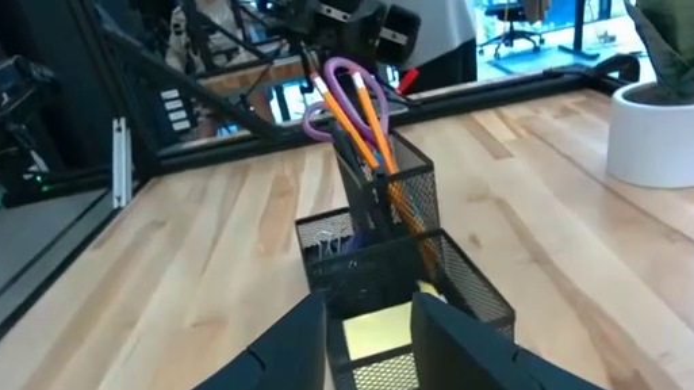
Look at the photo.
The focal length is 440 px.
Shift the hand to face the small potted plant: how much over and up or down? Right by 10.7 inches, up by 1.1 inches
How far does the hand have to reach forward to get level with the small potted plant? Around 11.0 inches
